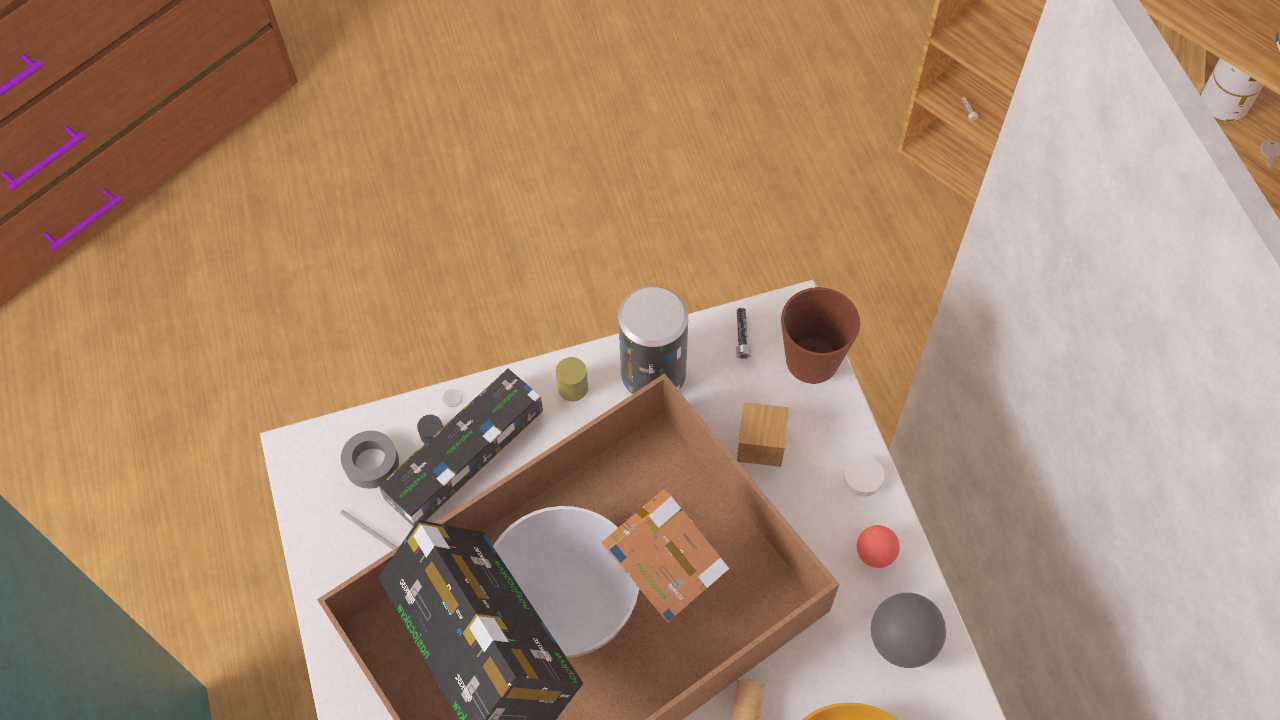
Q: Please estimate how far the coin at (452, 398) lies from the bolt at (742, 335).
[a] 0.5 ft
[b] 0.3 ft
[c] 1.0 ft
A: c
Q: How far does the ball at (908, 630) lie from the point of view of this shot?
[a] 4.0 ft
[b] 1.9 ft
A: a
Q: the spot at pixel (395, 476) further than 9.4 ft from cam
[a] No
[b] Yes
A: a
